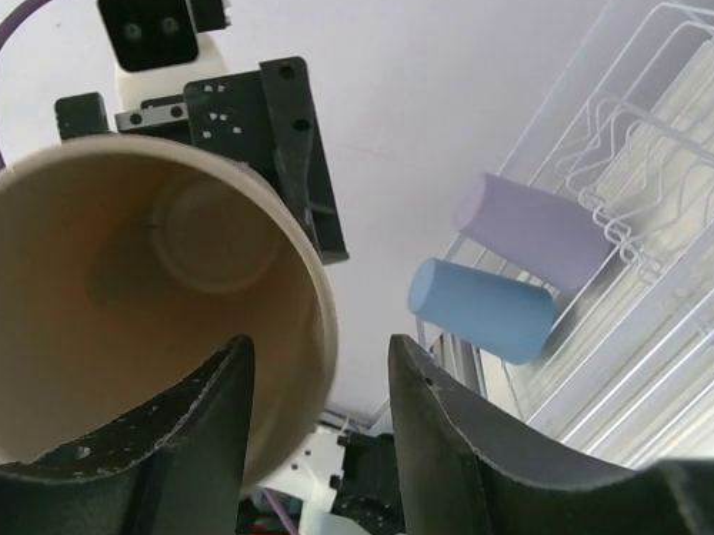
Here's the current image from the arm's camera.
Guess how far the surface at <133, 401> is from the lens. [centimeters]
approx. 15.9cm
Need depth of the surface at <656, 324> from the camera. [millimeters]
approx. 464mm
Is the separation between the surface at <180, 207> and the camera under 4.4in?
no
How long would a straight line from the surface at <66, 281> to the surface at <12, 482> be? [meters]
approx. 0.129m
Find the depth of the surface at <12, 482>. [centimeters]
approx. 4.0cm
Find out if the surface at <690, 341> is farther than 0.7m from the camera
no
